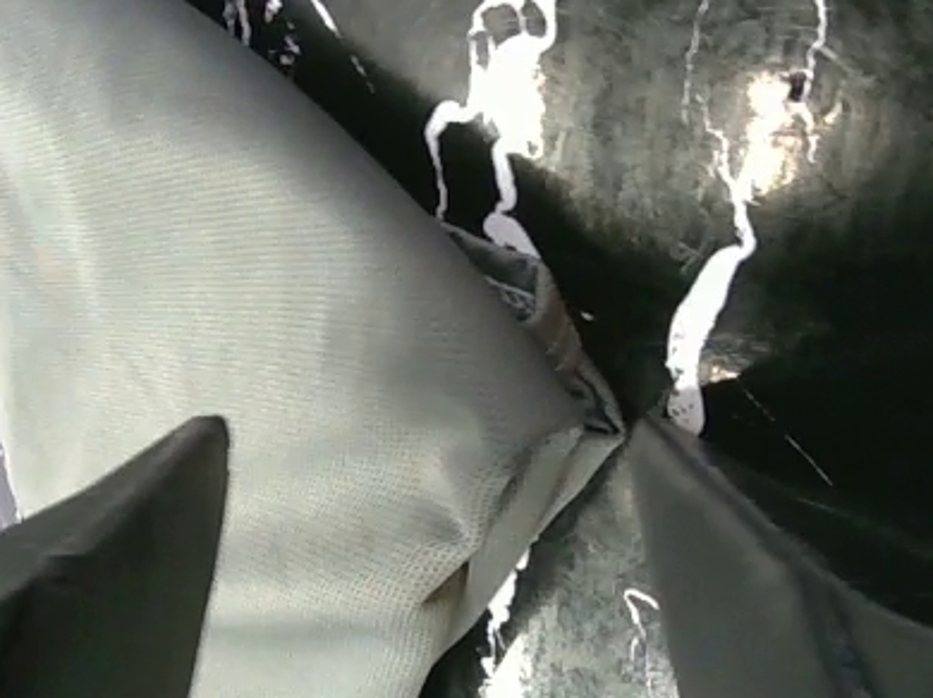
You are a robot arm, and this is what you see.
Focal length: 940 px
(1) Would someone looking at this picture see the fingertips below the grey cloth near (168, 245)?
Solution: Yes.
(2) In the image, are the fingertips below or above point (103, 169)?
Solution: In the image, the fingertips are below point (103, 169).
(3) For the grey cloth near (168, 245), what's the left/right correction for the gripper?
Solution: Best guess: 2.1 inches left.
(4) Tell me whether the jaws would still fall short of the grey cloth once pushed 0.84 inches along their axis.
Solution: Yes.
